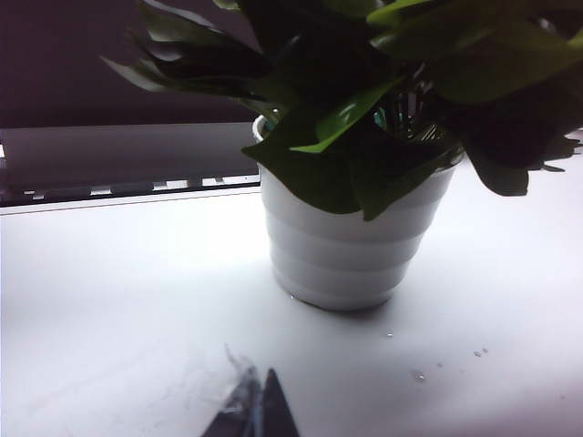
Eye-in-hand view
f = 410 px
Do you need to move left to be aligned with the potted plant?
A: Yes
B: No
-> B
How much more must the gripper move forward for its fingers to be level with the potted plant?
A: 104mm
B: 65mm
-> A
